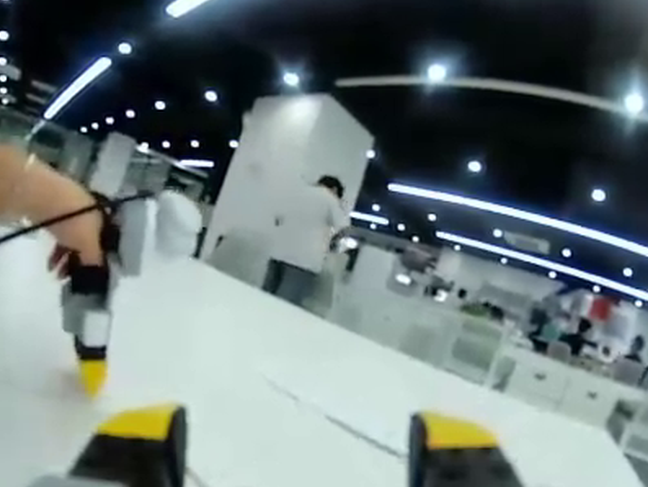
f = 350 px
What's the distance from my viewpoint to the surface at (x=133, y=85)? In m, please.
3.6 meters.

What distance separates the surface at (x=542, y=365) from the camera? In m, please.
1.8 meters.

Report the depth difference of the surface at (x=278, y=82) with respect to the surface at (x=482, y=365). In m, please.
1.4 meters.

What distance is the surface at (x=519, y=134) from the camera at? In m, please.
3.0 meters.

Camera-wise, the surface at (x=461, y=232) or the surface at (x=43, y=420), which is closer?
The surface at (x=43, y=420).

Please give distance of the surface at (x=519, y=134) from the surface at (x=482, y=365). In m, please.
2.4 meters.

